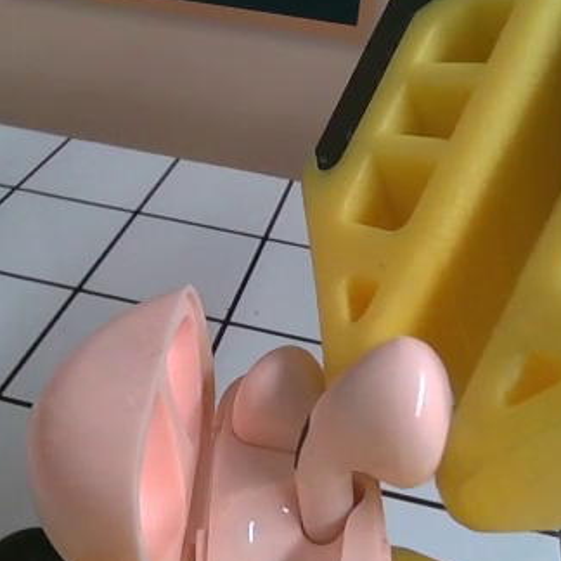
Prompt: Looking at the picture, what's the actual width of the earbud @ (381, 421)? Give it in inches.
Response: 0.5 in

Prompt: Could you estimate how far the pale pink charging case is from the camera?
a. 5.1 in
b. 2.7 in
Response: b

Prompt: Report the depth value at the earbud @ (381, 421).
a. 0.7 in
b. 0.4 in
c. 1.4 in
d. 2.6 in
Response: d

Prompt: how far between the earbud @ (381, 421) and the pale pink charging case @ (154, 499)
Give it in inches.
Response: 0.9 in

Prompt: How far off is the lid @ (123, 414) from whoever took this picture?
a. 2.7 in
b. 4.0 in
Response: a

